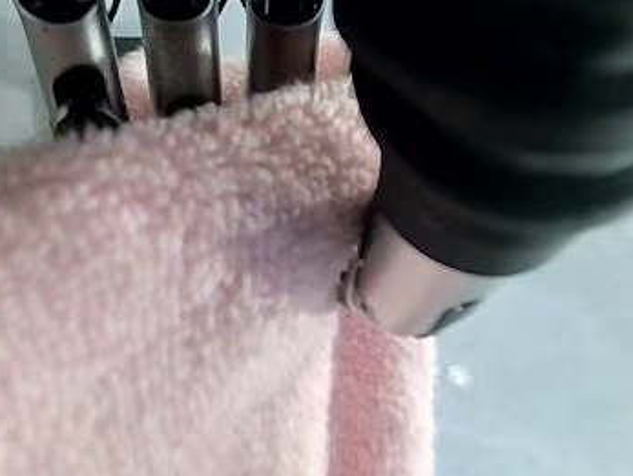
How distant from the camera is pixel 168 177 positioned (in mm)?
107

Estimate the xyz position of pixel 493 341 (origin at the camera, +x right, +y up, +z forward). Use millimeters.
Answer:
(101, -59, 349)

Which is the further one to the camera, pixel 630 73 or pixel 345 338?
pixel 345 338

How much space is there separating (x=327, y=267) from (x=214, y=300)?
31 mm

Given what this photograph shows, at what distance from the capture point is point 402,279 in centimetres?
10.7

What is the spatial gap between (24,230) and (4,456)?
0.038 metres

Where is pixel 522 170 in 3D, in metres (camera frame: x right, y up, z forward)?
(0.022, 0.007, 0.063)

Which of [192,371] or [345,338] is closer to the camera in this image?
[192,371]

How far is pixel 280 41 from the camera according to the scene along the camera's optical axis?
0.455ft

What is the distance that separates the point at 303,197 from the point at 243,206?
0.014 m

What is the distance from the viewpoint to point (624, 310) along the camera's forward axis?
386mm

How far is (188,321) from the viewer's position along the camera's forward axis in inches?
4.40

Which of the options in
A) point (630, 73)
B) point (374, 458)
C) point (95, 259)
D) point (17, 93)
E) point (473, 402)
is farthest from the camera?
point (473, 402)

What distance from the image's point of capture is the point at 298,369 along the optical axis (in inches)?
5.15

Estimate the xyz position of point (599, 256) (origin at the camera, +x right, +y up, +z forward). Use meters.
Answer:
(0.171, -0.010, 0.373)

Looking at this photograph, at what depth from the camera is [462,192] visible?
0.069m

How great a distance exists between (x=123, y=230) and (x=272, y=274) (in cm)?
3.5

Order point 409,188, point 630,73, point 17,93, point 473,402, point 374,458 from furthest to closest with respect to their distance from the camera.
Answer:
point 473,402 → point 17,93 → point 374,458 → point 409,188 → point 630,73

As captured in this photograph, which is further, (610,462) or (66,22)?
(610,462)

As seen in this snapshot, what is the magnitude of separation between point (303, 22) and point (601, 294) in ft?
1.027

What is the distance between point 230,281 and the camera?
0.117 metres

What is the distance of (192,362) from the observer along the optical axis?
11.3cm

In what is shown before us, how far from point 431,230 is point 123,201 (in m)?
0.055
